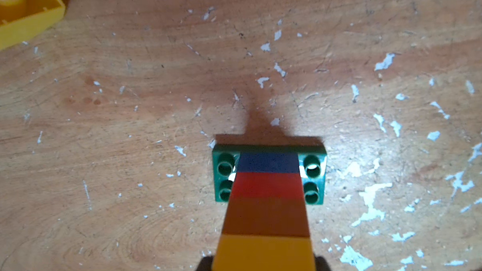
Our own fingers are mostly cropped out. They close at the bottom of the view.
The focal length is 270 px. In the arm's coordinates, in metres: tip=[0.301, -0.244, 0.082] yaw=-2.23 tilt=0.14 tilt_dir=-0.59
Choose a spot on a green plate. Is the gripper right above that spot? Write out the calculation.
Green plate: at (225, 171)
Going straight down, the gripper lands at: (260, 269)
Error right in the picture ~ -0.020 m
Error up in the picture ~ 0.002 m
Picture right, in the arm's axes = (cos(yaw), sin(yaw)) = (cos(-2.23), sin(-2.23)) = (-0.612, -0.790)
Picture up, in the arm's axes = (-sin(yaw), cos(yaw)) = (0.790, -0.612)
Move = error right * picture right + error up * picture up = -0.020 * (-0.612, -0.790) + 0.002 * (0.790, -0.612) = (0.014, 0.015) m
Goal = tip + move = (0.301, -0.244) + (0.014, 0.015) = (0.315, -0.229) m
Length of the move = sqrt(0.014**2 + 0.015**2) = 0.021 m
Lined up (within 0.02 m)? 0.021 >= 0.02, so no
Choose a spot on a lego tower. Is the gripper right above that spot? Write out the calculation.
Lego tower: at (266, 200)
Going straight down, the gripper lands at: (260, 269)
Error right in the picture ~ 0.002 m
Error up in the picture ~ 0.012 m
Picture right, in the arm's axes = (cos(yaw), sin(yaw)) = (cos(-2.23), sin(-2.23)) = (-0.612, -0.790)
Picture up, in the arm's axes = (-sin(yaw), cos(yaw)) = (0.790, -0.612)
Move = error right * picture right + error up * picture up = 0.002 * (-0.612, -0.790) + 0.012 * (0.790, -0.612) = (0.008, -0.009) m
Goal = tip + move = (0.301, -0.244) + (0.008, -0.009) = (0.309, -0.253) m
Length of the move = sqrt(0.008**2 + (-0.009)**2) = 0.012 m
Lined up (within 0.02 m)? 0.012 < 0.02, so yes
